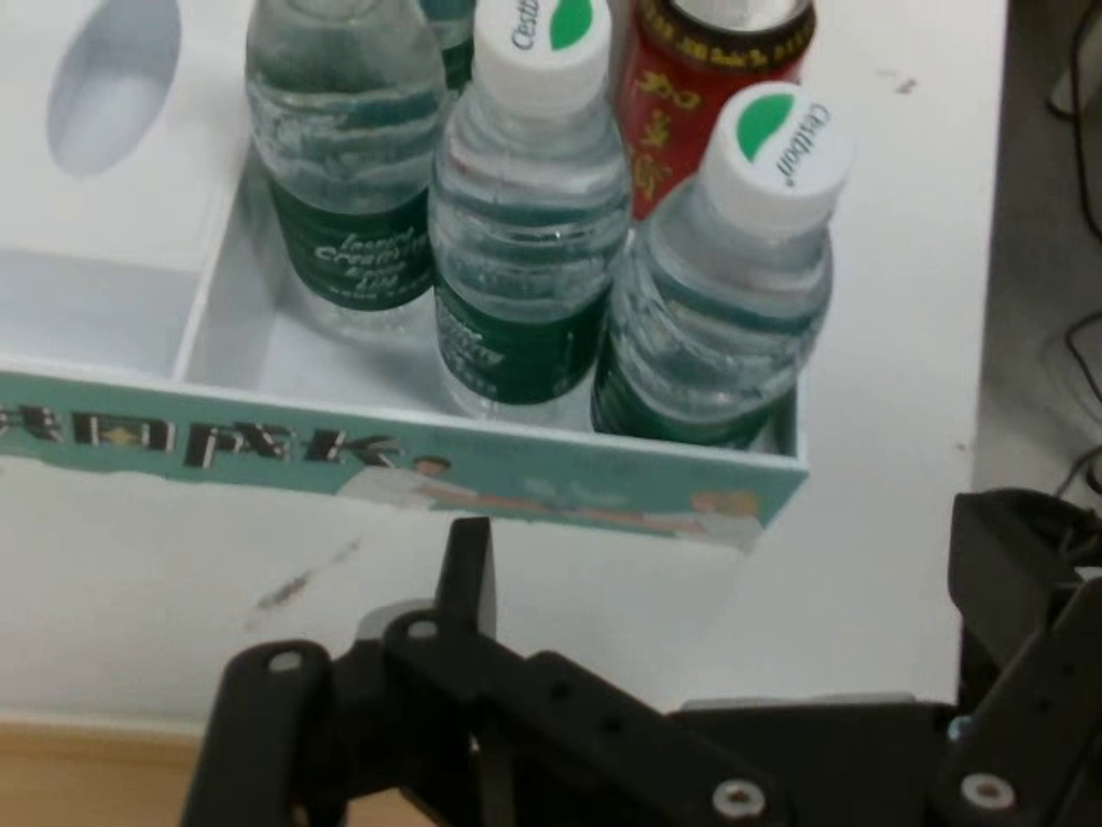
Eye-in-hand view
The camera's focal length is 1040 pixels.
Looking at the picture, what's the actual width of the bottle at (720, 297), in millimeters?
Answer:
Just about 52 mm.
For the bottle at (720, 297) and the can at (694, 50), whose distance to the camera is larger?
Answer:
The can is further.
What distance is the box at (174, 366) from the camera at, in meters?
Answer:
About 0.318 m.
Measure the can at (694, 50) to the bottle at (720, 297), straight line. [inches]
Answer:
5.0 in
